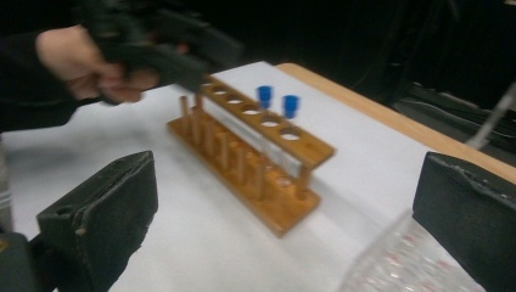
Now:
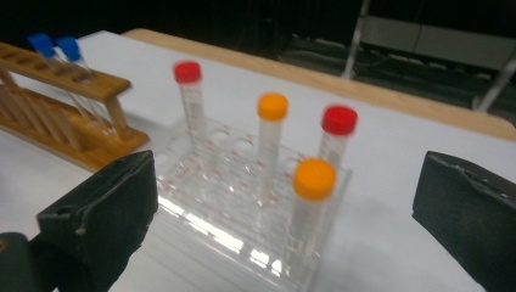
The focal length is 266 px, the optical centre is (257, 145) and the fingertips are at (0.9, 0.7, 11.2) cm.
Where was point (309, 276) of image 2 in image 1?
out of view
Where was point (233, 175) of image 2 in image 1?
out of view
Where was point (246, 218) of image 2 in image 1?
out of view
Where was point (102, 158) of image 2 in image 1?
[280, 215]
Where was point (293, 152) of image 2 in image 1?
out of view
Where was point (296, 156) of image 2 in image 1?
out of view
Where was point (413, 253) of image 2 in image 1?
out of view
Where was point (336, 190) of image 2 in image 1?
out of view
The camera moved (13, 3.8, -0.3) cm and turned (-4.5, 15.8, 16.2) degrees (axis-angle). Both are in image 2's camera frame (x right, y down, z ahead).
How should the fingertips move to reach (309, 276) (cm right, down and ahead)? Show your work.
In image 1: out of view, so can't triangulate
Depth ≈ 18.2 cm
Right of the camera = (x - centre x) × depth / focal length = (309 - 257) × 18.2 / 266 = 3.6 cm
Down from the camera = (y - centre y) × depth / focal length = (276 - 145) × 18.2 / 266 = 9.0 cm
Offset = (right, down, depth) - fingertips = (3.6, 9.0, 18.2) - (0.9, 0.7, 11.2) = (2.7, 8.3, 7.0) cm
Between the fingers? no
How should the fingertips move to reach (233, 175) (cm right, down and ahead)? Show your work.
In image 1: out of view, so can't triangulate
Depth ≈ 19.8 cm
Right of the camera = (x - centre x) × depth / focal length = (233 - 257) × 19.8 / 266 = -1.8 cm
Down from the camera = (y - centre y) × depth / focal length = (175 - 145) × 19.8 / 266 = 2.2 cm
Offset = (right, down, depth) - fingertips = (-1.8, 2.2, 19.8) - (0.9, 0.7, 11.2) = (-2.7, 1.5, 8.6) cm
Between the fingers? no
